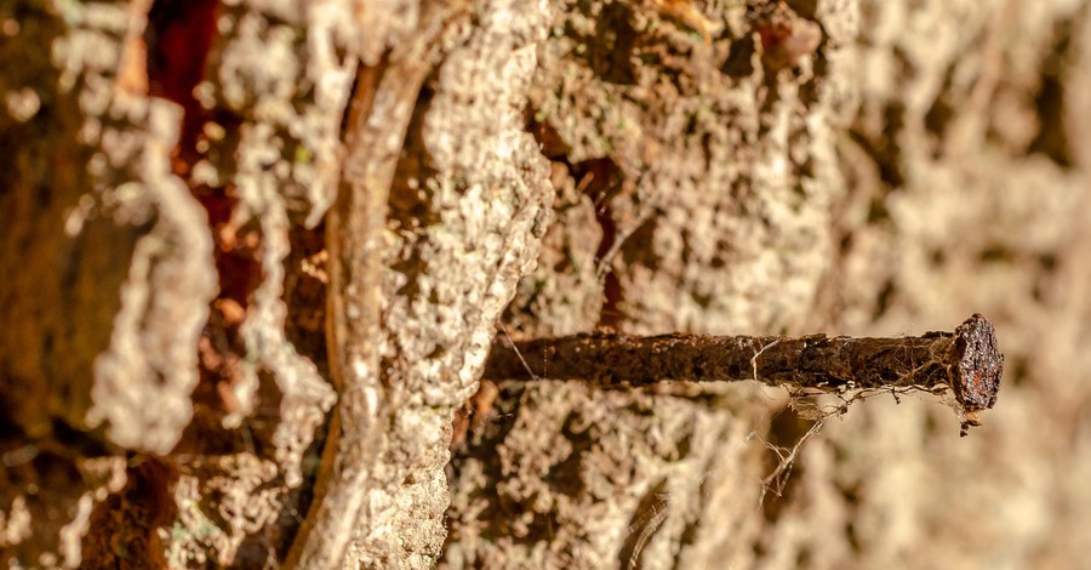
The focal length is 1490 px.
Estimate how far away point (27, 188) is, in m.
0.114
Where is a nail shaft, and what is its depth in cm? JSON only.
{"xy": [772, 362], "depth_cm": 12.6}
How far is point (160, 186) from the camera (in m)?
0.109
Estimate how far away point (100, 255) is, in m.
0.109
